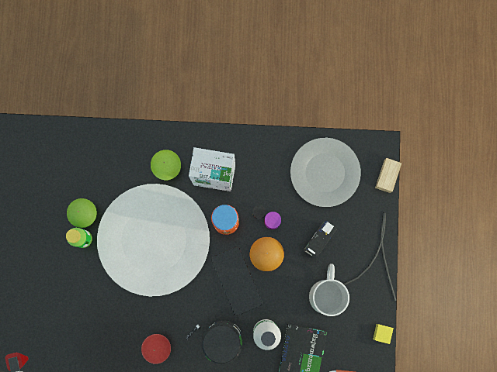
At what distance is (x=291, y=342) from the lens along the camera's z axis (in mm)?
1768

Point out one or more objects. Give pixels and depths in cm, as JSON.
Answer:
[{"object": "mug", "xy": [329, 295], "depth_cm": 181.7}, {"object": "jar", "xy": [225, 219], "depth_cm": 171.6}]

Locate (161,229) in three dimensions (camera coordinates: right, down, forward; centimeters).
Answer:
(-20.9, 10.5, 183.7)

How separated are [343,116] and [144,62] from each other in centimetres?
69.4

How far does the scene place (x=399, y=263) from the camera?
2.504m

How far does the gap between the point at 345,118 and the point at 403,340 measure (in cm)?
75.0

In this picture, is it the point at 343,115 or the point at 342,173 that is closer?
the point at 342,173

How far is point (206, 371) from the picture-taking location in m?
1.798

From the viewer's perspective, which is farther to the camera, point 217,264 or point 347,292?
point 217,264

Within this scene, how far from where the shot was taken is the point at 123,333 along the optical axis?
181.0 centimetres

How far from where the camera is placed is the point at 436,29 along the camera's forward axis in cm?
260.7

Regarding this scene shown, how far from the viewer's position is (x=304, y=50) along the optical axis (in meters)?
2.597

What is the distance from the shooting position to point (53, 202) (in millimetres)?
1850

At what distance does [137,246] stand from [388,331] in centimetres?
62.4

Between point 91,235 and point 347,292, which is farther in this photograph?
point 91,235

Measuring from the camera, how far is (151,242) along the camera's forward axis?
1834mm

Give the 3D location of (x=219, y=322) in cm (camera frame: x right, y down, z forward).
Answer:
(-6.5, 30.4, 170.3)

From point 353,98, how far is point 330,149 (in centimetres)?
76.3
